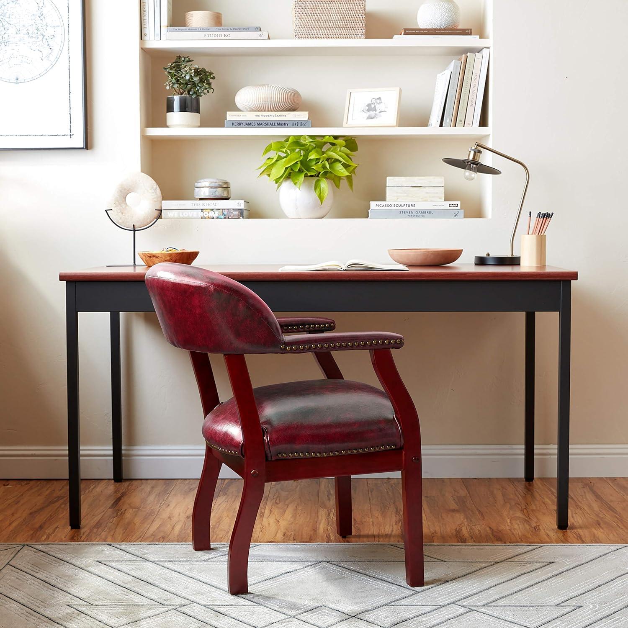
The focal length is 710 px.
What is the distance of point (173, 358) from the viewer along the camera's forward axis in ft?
8.91

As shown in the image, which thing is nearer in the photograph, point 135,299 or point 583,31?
point 135,299

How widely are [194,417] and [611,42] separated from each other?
2079 mm

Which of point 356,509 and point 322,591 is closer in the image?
point 322,591

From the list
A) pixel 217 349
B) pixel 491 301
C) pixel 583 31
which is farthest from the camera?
pixel 583 31

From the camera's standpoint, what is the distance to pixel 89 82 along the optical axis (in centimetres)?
261

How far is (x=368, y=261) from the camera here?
2.24 m

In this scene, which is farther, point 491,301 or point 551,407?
point 551,407

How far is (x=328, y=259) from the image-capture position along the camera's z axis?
2.64 metres

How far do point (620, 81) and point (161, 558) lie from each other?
2248mm

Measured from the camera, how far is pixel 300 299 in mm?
2092

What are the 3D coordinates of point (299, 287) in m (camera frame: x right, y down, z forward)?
(-0.04, -0.08, 2.09)

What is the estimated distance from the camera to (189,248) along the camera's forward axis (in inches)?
104

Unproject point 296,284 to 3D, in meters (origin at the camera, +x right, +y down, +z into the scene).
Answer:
(-0.05, -0.09, 2.09)

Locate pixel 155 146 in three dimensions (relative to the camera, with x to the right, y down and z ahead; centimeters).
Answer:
(-63, -66, 281)

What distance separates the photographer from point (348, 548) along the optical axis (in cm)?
201

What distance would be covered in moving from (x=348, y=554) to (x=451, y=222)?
50.1 inches

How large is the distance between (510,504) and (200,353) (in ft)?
3.92

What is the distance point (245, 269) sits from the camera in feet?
7.16

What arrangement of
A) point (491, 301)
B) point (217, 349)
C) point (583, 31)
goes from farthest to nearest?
1. point (583, 31)
2. point (491, 301)
3. point (217, 349)

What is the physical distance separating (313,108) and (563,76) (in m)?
0.94

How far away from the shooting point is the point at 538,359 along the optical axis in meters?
2.69

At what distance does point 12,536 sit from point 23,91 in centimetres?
156
